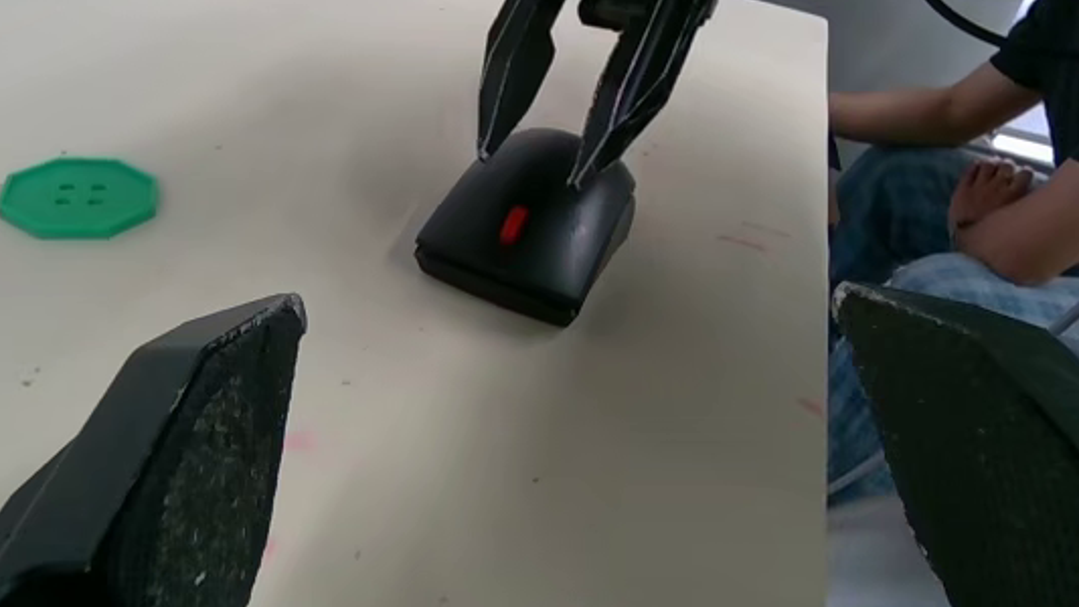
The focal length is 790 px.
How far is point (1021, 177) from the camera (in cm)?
101.4
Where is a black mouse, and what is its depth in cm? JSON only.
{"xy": [525, 241], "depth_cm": 25.3}
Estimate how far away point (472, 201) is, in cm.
26.6
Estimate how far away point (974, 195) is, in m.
1.019
